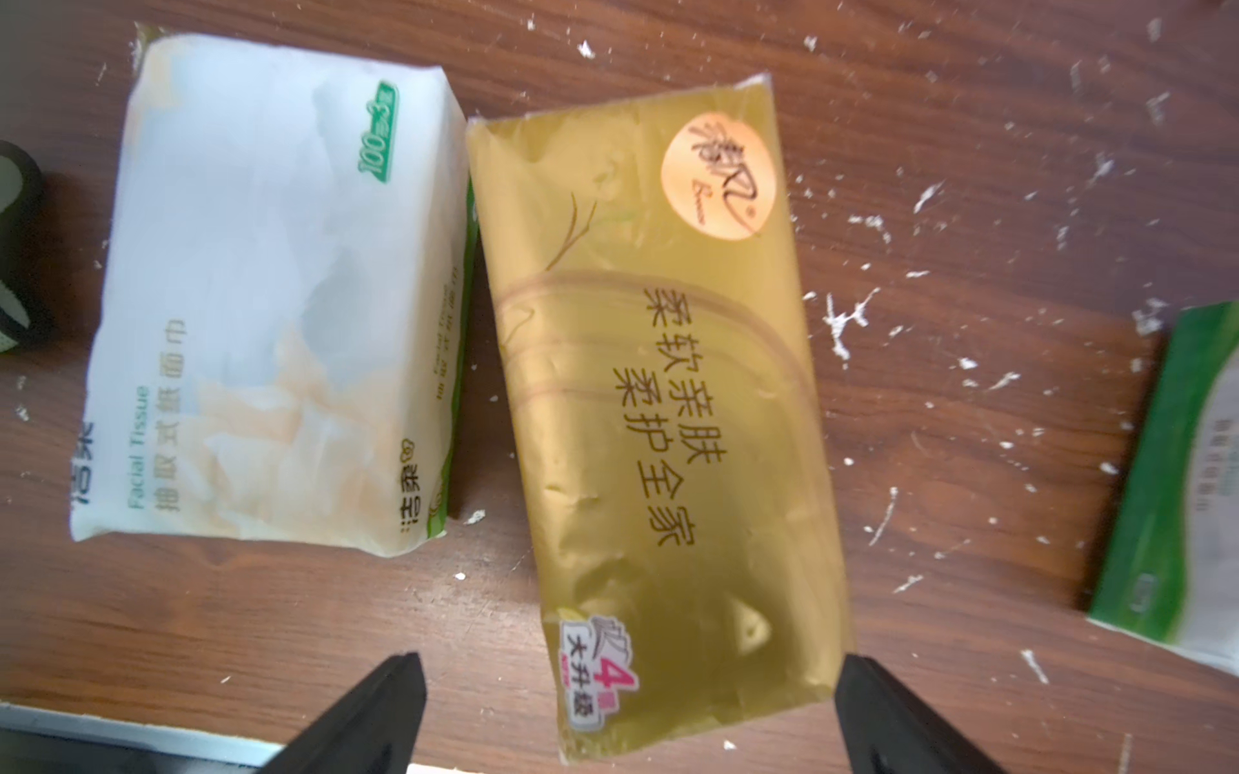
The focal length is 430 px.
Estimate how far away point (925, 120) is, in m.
0.191
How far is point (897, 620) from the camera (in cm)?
18.8
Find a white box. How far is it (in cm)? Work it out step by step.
Position in the image: (275, 302)
Edge pixels: (252, 539), (307, 50)
Size in pixels = sqrt((307 - 252)**2 + (539 - 50)**2) = 492 px
Actual size ~ 12.7 cm
Distance = focal length * actual size / size in pixels = 430 * 12.7 / 492 = 11.1 cm
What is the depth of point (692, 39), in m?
0.183
